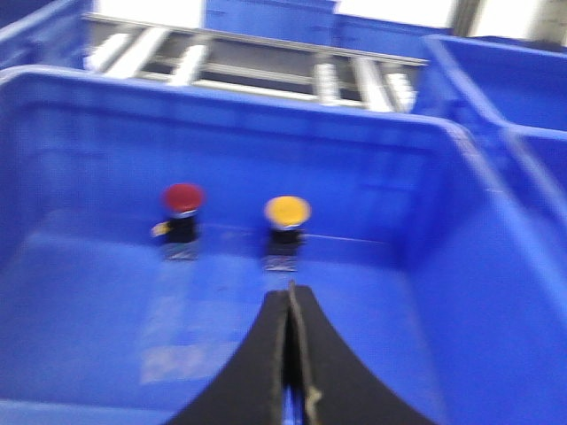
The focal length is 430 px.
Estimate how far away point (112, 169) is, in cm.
44.7
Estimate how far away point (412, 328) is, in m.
0.404
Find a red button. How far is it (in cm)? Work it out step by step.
Location: (182, 197)
Edges: (163, 197), (203, 197)
Size in the image = 203 - 163 = 40 px
Real size ~ 3.6 cm
Depth = focal length * real size / size in the image = 430 * 3.6 / 40 = 38.7 cm
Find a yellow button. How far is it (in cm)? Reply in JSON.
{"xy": [286, 212], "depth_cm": 40.6}
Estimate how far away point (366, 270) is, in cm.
45.8
